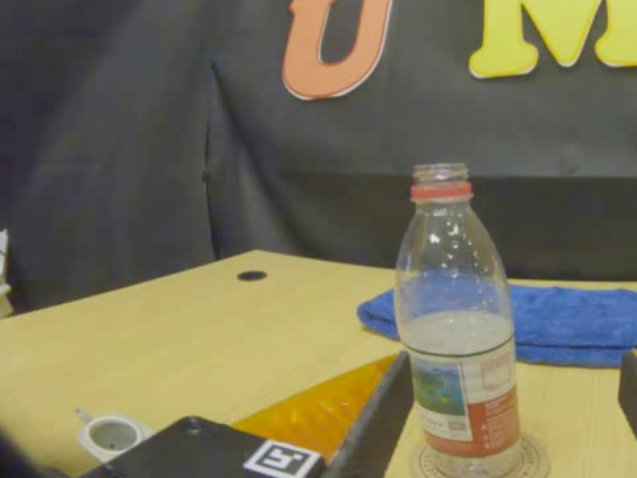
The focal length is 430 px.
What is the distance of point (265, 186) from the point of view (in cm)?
97.3

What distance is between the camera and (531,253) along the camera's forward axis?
0.552m

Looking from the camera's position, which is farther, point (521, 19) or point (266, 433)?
point (521, 19)

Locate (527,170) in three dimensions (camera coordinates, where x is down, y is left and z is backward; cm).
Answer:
(-10.4, -28.0, -50.8)

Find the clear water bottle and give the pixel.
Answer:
(461, 323)

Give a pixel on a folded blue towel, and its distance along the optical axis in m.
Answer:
(583, 316), 0.367 m

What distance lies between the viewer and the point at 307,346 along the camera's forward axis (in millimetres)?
455

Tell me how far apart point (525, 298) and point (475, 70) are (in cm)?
37.2

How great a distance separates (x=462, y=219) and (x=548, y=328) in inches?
10.23

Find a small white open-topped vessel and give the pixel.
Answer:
(108, 435)

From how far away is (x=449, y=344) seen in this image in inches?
7.23

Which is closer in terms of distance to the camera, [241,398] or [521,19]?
[241,398]

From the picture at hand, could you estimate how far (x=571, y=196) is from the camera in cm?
47.8

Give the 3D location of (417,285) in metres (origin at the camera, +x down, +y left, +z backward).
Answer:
(0.024, -0.044, -0.189)

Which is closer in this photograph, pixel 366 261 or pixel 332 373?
pixel 332 373

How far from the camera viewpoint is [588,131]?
0.436 metres

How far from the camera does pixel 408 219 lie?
669 mm

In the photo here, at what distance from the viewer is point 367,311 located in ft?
1.560

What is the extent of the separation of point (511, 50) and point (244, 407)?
1.933 feet

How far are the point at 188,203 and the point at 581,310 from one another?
3.309 ft
